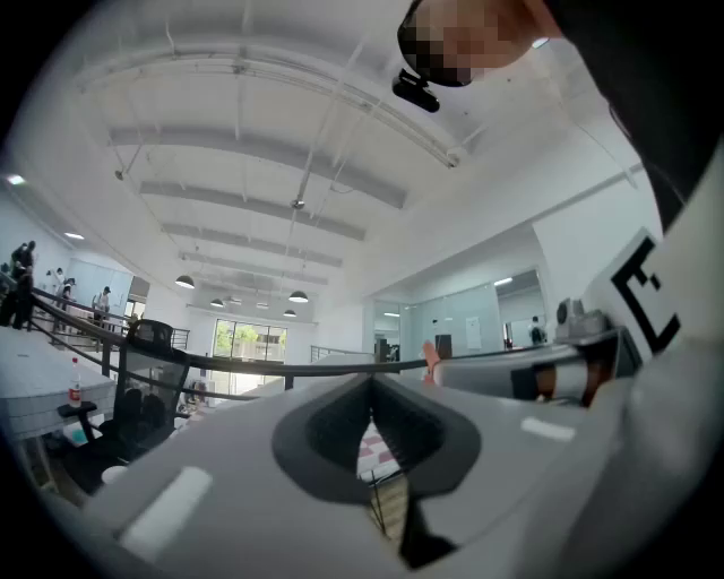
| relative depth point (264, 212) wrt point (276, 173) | 0.68 metres. |
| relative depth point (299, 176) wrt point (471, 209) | 0.71 metres. |
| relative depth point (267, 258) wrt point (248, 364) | 3.85 metres. |
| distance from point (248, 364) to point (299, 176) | 2.89 metres. |
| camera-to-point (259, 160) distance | 1.84 metres. |
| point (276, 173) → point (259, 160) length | 0.54 metres. |
